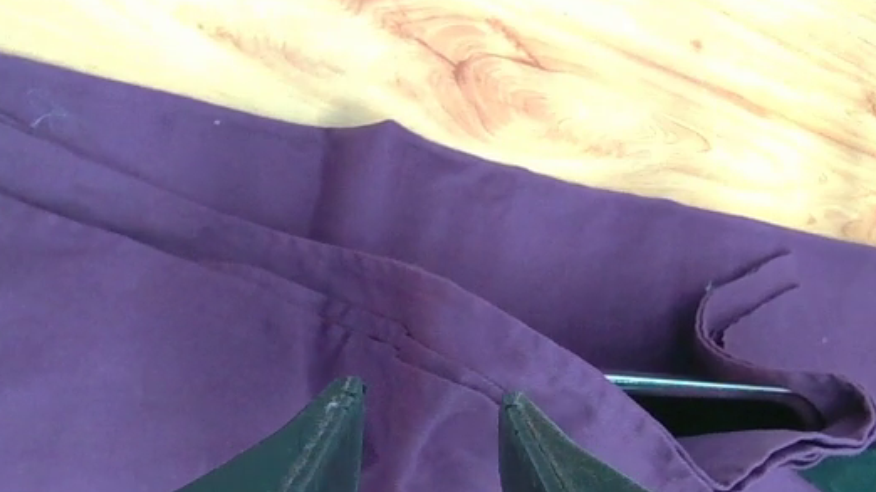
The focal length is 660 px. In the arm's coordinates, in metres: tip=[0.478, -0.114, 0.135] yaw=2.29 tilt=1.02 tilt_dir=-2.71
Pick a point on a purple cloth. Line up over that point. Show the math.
Purple cloth: at (131, 272)
Where the gripper would land: (309, 387)
Error right in the image ≈ -0.066 m
Error up in the image ≈ 0.039 m
Image right, in the arm's axes = (cos(yaw), sin(yaw)) = (cos(2.29), sin(2.29)) = (-0.659, 0.752)
Image up, in the arm's axes = (-sin(yaw), cos(yaw)) = (-0.752, -0.659)
Move = error right × image right + error up × image up = -0.066 × (-0.659, 0.752) + 0.039 × (-0.752, -0.659) = (0.014, -0.075) m
Goal = tip + move = (0.478, -0.114) + (0.014, -0.075) = (0.492, -0.189) m
Length of the move = √(0.014² + (-0.075)²) = 0.076 m
Lined up to begin with (within 0.02 m)? 0.076 ≥ 0.02, so no
